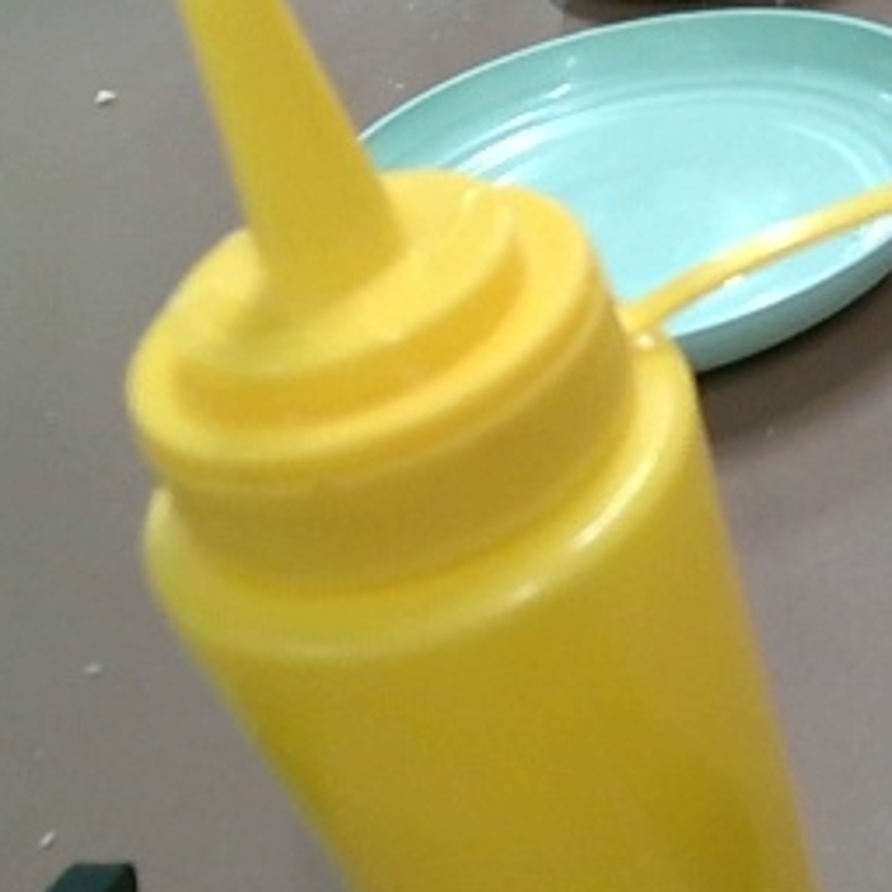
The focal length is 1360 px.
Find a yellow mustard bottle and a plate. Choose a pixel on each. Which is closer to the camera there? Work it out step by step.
Yellow mustard bottle: at (435, 529), depth ≈ 9.4 cm
Plate: at (708, 127), depth ≈ 43.2 cm
Comparison: 9.4 < 43.2
Answer: yellow mustard bottle
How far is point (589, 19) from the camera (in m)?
0.557
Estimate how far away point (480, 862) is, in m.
0.110
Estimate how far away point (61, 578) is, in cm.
33.2
